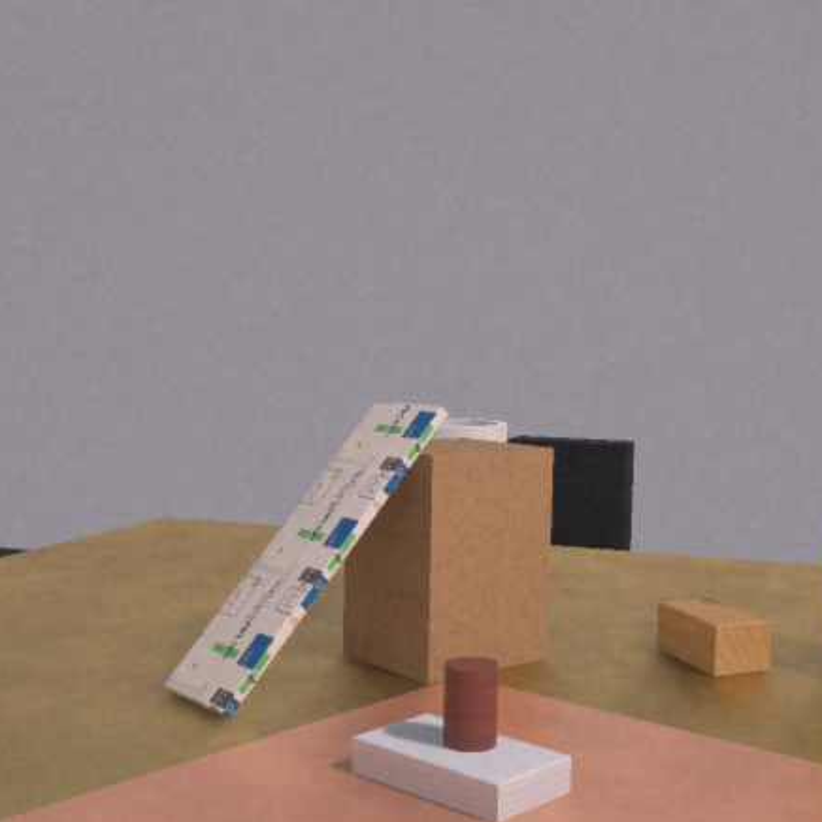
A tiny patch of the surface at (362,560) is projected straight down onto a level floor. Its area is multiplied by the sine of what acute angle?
approximately 0°
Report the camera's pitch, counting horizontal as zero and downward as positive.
approximately 4°
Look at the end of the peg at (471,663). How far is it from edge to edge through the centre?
approximately 19 mm
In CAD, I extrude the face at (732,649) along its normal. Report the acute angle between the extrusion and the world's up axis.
approximately 90°
